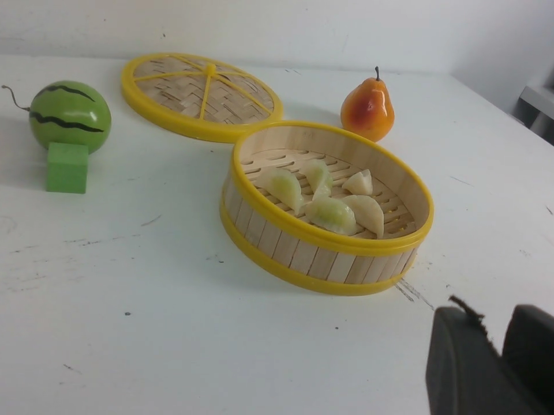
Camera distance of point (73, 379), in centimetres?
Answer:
roughly 35.8 centimetres
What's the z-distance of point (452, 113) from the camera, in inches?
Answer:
roughly 38.9 inches
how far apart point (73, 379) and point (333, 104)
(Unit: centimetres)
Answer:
roughly 62.5 centimetres
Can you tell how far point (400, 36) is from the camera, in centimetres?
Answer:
roughly 103.0 centimetres
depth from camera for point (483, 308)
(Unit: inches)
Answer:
roughly 21.2 inches
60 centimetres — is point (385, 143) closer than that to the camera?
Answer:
no
